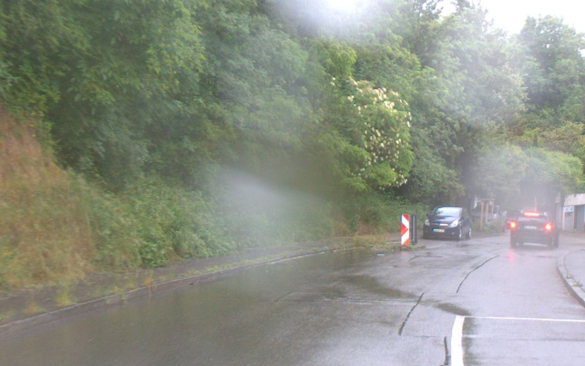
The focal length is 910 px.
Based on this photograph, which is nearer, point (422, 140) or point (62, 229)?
point (62, 229)

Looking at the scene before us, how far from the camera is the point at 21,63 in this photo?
16.8 m

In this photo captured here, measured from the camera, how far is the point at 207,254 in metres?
21.7

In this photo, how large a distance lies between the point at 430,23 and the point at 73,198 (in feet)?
164

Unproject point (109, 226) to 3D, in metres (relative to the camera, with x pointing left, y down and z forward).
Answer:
(3.42, 0.80, 17.48)

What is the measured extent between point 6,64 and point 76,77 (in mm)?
2239

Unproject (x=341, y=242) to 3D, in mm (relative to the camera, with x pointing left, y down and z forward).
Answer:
(-1632, 1853, 29814)

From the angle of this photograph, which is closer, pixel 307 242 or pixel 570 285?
pixel 570 285

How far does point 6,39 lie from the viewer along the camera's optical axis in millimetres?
15486

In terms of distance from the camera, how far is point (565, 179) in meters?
70.4

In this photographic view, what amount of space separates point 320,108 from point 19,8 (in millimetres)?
18379

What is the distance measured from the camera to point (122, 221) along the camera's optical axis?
713 inches

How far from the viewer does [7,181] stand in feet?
50.9

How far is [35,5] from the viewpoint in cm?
1645

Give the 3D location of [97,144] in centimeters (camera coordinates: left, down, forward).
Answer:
(397, -73, 1903)

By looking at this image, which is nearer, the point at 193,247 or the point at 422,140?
the point at 193,247

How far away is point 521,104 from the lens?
74.0 m

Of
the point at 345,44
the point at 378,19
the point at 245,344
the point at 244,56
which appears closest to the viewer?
the point at 245,344

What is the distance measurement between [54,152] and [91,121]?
1453mm

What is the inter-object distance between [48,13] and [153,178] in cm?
747

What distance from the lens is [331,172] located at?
106ft

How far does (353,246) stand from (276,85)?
6.49 metres

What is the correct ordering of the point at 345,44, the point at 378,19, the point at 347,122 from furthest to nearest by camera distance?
the point at 378,19, the point at 345,44, the point at 347,122
